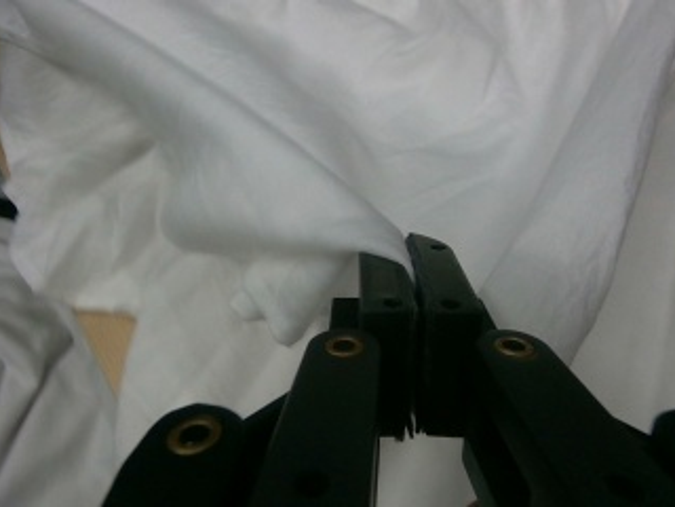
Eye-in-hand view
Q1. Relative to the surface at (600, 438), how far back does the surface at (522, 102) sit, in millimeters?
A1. With the surface at (600, 438) set to zero depth, the surface at (522, 102) sits at 195 mm.

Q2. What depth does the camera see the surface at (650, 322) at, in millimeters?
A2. Seen from the camera, the surface at (650, 322) lies at a depth of 183 mm.

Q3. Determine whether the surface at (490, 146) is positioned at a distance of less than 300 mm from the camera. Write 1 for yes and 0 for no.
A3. 1

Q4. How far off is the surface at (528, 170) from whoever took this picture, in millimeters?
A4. The camera is separated from the surface at (528, 170) by 224 mm.

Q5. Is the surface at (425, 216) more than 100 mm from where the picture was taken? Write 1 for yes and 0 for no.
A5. 1

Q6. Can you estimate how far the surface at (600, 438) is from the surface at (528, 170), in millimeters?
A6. The surface at (528, 170) and the surface at (600, 438) are 194 mm apart.

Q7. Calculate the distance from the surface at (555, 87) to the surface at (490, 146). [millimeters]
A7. The 3D distance between the surface at (555, 87) and the surface at (490, 146) comes to 54 mm.

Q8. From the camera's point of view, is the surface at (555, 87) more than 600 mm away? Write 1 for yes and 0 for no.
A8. 0

